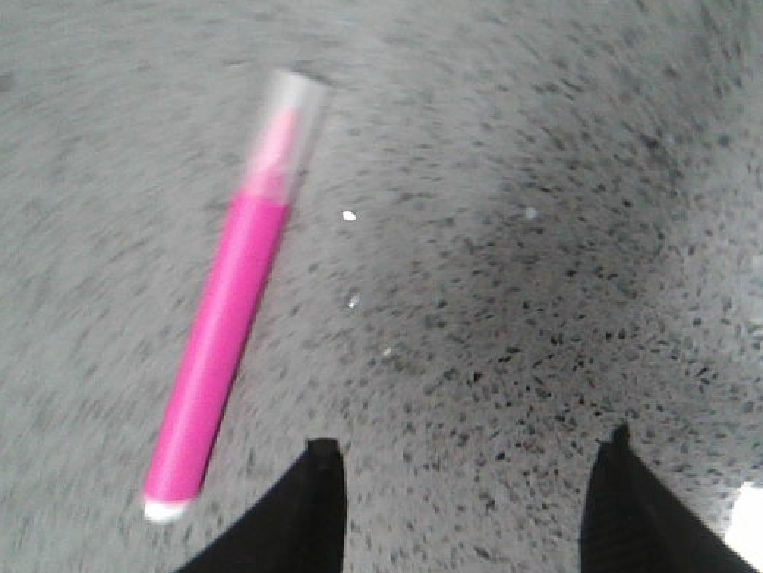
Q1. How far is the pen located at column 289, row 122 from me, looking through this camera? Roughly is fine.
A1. About 21 cm

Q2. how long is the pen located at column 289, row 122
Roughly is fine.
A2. About 15 cm

